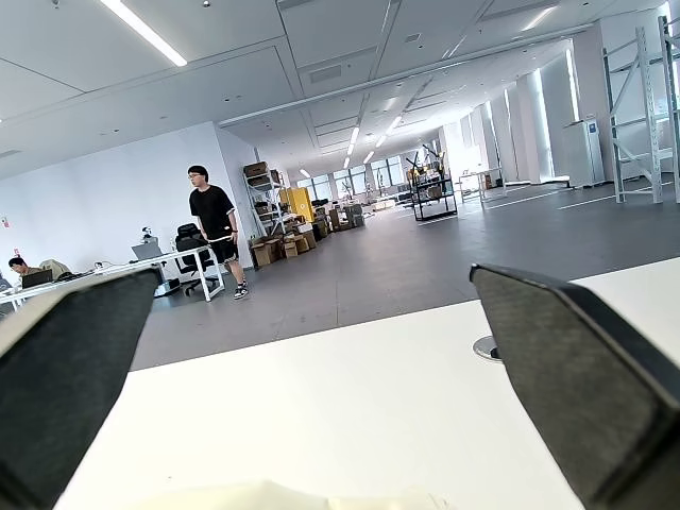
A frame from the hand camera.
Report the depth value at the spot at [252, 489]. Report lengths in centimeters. Somewhere near 24.2 centimeters.
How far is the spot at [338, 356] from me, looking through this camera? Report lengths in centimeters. Roughly 44.0 centimeters.
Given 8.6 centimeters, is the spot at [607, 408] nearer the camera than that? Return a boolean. True
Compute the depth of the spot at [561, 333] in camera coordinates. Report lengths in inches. Maybe 2.3 inches.
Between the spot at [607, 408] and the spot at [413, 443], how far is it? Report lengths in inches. The distance is about 9.4 inches.
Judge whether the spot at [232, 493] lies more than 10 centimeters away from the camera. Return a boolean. True
